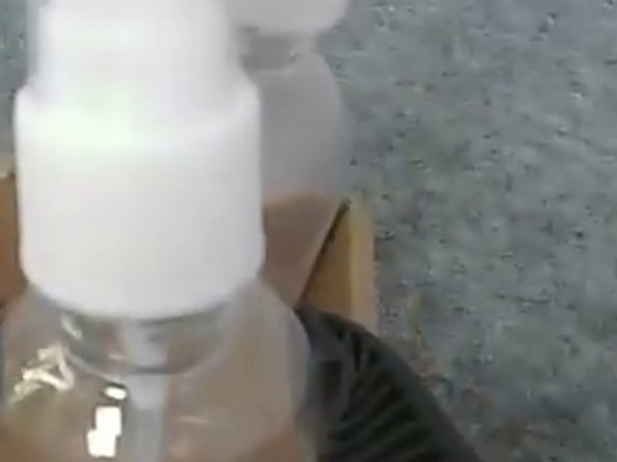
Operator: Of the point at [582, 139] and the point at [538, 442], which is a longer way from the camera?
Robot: The point at [582, 139] is the farther one.
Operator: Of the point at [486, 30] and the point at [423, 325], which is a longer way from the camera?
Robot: The point at [486, 30] is the farther one.
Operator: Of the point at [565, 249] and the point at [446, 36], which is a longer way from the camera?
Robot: The point at [446, 36] is the farther one.
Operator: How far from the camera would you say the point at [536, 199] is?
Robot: The depth is 26.2 cm.
